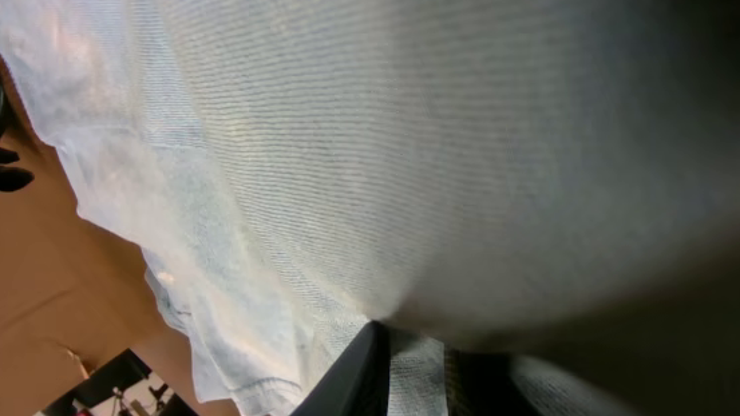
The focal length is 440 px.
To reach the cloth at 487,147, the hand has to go right.
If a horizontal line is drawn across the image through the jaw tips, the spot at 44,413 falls below it.
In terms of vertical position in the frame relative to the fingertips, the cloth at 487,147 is further up.
